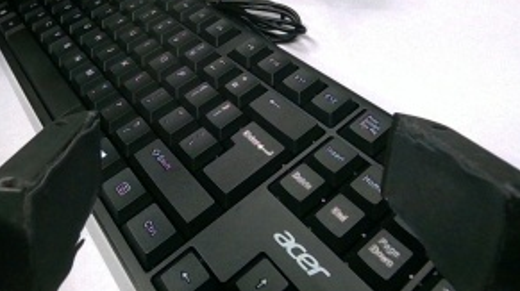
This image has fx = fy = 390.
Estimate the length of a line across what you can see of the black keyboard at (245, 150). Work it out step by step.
Real span ≈ 12.8 cm
Edge pixels: (103, 230), (353, 91)
Apparent span = sqrt((353 - 103)^2 + (230 - 91)^2) = 286 px
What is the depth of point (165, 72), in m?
0.22
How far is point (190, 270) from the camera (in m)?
0.14
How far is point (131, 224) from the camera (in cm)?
15.6
